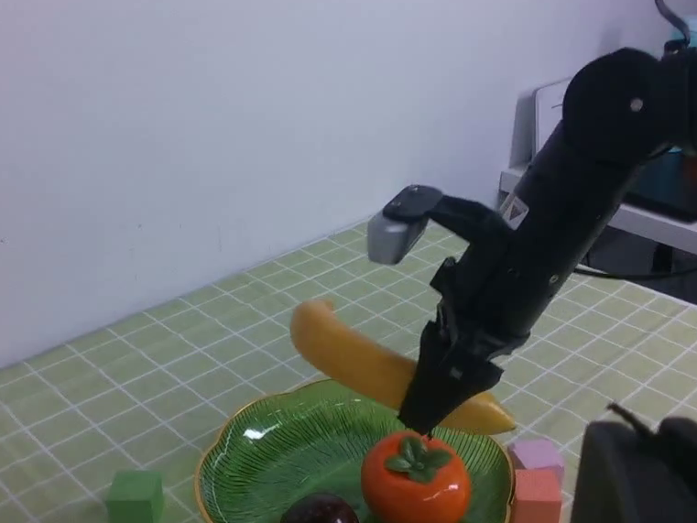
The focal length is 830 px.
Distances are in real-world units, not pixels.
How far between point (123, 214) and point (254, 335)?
18.5 centimetres

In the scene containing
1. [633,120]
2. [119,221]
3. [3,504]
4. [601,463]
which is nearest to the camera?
[601,463]

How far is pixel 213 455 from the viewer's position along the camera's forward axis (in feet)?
2.136

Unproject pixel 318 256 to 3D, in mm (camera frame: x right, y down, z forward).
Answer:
(-38, -7, 1049)

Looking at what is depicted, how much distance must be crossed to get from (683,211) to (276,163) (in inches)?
23.20

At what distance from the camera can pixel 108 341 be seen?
2.809 feet

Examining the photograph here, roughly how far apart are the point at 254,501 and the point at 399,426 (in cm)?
14.3

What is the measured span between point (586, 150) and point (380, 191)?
675 millimetres

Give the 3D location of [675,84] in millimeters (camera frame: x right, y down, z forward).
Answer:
(172, -93, 445)

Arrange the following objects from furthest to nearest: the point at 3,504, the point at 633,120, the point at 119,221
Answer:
1. the point at 119,221
2. the point at 3,504
3. the point at 633,120

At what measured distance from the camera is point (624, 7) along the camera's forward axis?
4.746 ft

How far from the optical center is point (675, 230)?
1.154 meters

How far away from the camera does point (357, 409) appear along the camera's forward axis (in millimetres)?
715

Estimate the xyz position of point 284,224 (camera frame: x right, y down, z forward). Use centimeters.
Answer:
(-8.0, -4.6, 102.3)

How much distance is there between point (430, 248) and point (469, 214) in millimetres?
567

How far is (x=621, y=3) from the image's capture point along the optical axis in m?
1.436

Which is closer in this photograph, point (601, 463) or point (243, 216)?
point (601, 463)

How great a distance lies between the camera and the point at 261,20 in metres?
0.874

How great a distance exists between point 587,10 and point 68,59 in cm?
92.4

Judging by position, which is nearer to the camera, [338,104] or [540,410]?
[540,410]

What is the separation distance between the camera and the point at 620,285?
3.275 ft

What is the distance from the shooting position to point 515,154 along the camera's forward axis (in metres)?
1.353
